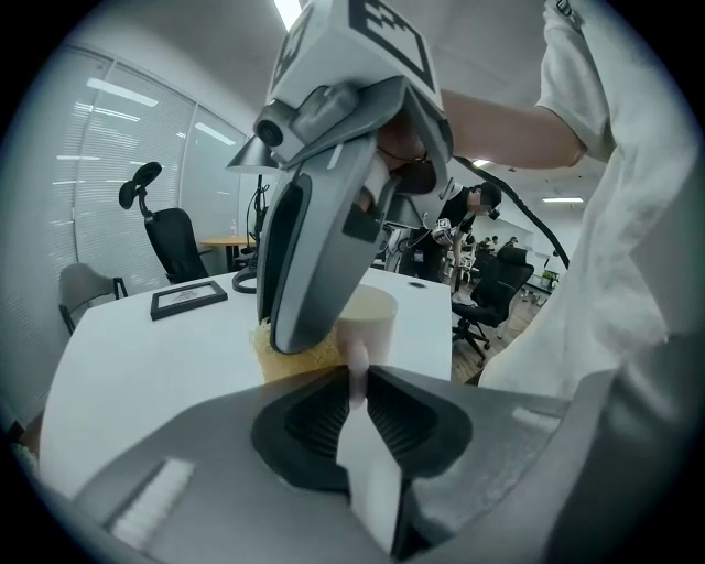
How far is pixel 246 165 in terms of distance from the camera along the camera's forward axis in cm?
26.4

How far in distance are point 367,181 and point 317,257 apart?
0.154ft

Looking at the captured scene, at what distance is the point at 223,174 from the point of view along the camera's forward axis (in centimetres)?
168.9

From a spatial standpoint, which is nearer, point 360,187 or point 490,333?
point 360,187

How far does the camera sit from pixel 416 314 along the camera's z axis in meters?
0.33

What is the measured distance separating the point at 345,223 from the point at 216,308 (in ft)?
1.04

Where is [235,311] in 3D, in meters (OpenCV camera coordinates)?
(-0.215, 0.051, 0.261)

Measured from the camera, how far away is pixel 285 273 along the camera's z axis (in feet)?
0.29

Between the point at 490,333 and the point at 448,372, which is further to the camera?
the point at 490,333

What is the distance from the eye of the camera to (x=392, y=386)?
60 mm

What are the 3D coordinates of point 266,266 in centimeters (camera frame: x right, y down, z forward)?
(-6.4, -1.2, 11.2)

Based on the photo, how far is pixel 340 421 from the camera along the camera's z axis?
67 mm

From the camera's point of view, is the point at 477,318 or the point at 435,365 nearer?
the point at 435,365

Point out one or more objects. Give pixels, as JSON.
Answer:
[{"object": "cream cup", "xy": [373, 318]}]

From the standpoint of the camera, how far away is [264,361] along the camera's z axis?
0.10 metres

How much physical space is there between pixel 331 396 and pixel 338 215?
79 millimetres

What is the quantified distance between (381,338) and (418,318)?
0.762 ft

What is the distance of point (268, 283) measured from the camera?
0.11 meters
